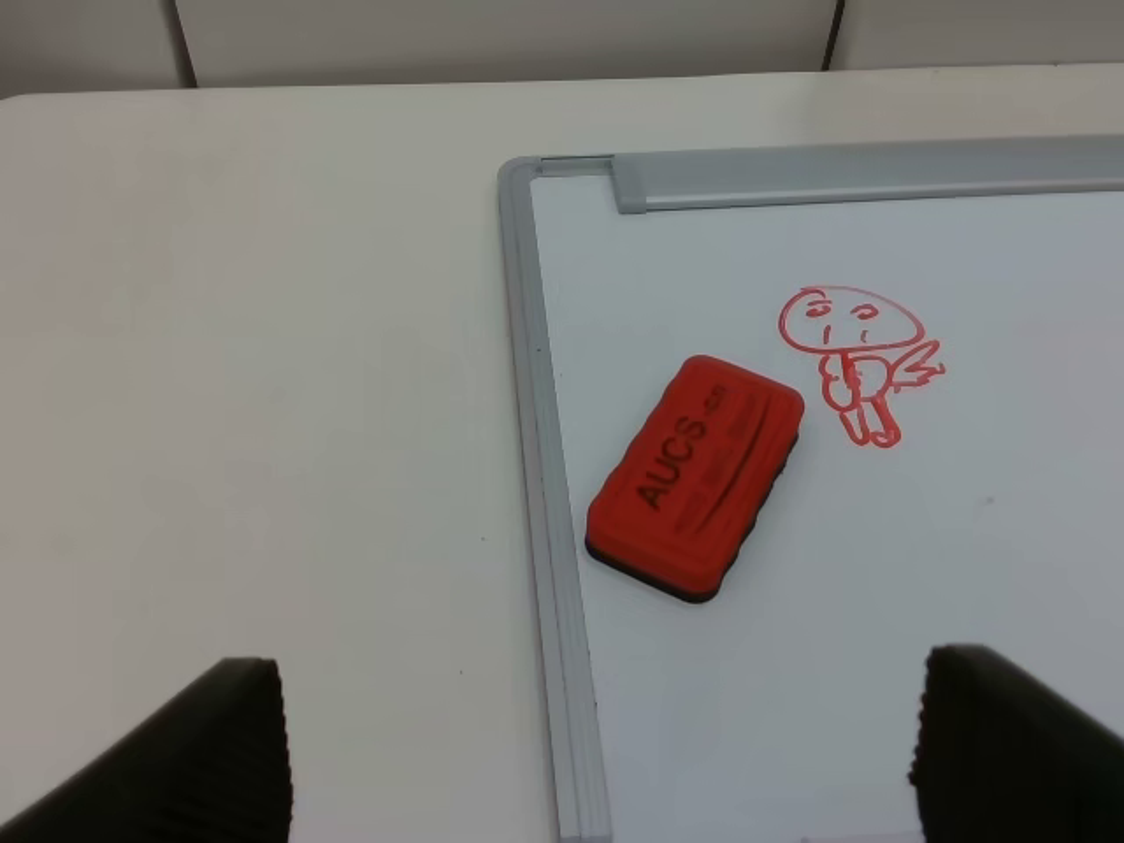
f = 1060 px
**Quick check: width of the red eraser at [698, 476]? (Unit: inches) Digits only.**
2

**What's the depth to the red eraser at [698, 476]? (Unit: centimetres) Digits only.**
43

